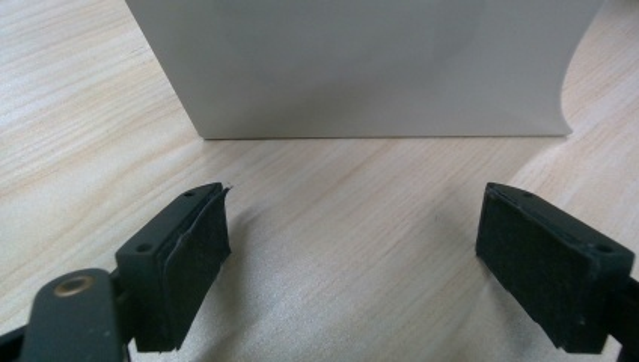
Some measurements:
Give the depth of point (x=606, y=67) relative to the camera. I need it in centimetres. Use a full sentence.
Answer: The camera sees point (x=606, y=67) at a depth of 15.1 cm.
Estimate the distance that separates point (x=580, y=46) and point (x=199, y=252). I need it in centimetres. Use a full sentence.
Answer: The distance separating point (x=580, y=46) and point (x=199, y=252) is roughly 19.3 cm.
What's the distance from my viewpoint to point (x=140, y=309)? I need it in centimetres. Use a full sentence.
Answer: Measured from the camera, point (x=140, y=309) is 6.1 cm away.
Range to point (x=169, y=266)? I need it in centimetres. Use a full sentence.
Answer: Point (x=169, y=266) lies at roughly 6.2 cm from the camera.
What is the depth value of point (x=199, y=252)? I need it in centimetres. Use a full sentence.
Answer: Point (x=199, y=252) lies at roughly 7.5 cm from the camera.
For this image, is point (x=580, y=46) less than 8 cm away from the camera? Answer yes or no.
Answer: No.
